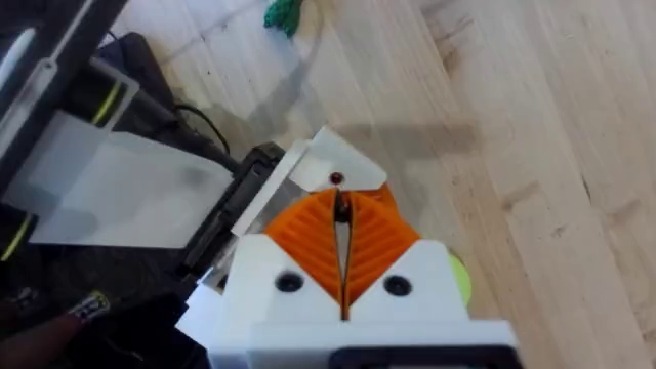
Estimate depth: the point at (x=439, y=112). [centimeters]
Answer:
41.1 centimeters.
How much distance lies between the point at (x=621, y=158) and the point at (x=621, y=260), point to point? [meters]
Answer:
0.116 meters.
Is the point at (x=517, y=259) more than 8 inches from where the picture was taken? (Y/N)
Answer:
Y.
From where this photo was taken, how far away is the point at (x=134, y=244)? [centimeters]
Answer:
20.0 centimeters.
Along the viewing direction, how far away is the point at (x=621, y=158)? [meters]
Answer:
0.404 meters.
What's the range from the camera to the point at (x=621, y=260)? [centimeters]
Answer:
41.9 centimeters.
